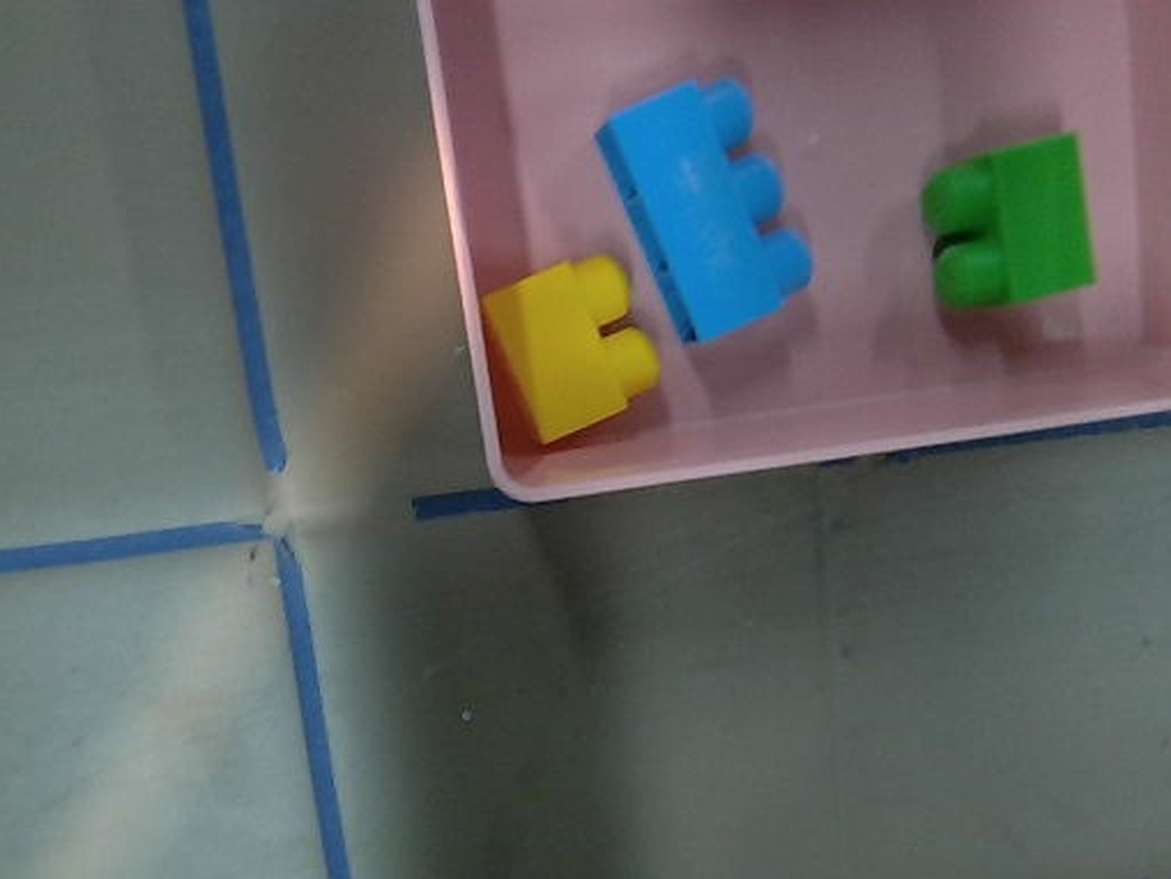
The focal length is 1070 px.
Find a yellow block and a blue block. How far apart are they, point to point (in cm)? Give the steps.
Yellow block: at (576, 373), depth ≈ 42.1 cm
Blue block: at (700, 205), depth ≈ 41.5 cm
Gap across the image ≈ 8.0 cm
Depth gap = 42.1 − 41.5 = 0.6 cm
Straight-line distance = √(gap across the image² + depth gap²) = √(8.0² + 0.6²) = 8.0 cm
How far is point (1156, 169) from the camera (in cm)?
45.9
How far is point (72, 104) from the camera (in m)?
0.42
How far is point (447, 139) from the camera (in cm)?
35.6
